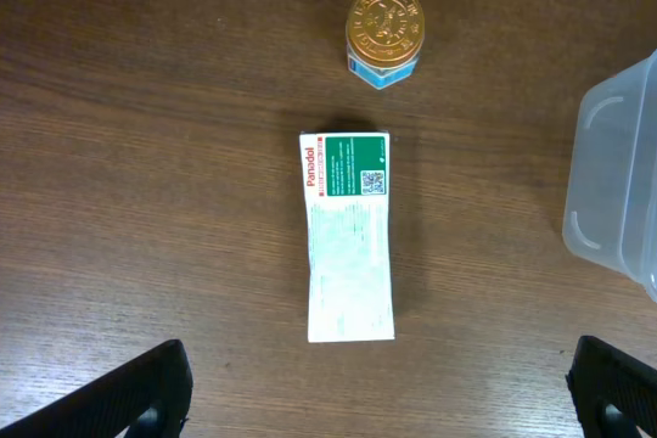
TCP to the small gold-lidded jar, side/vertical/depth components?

Right 1 mm / up 73 mm / forward 151 mm

